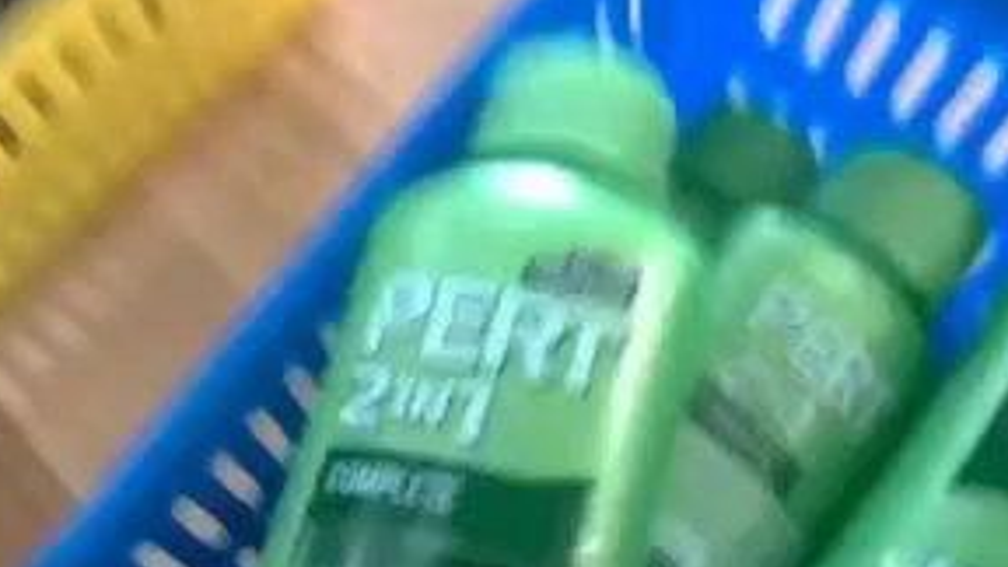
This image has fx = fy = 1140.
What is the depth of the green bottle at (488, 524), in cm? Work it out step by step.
Real size ≈ 3.7 cm
Edge pixels: (291, 480), (643, 559)
Size in the image = √((643 − 291)² + (559 − 480)²) = 361 px
Depth = focal length × real size / size in the image = 1140 × 3.7 / 361 = 11.7 cm
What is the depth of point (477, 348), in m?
0.113
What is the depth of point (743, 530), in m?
0.118
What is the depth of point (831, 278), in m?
0.124
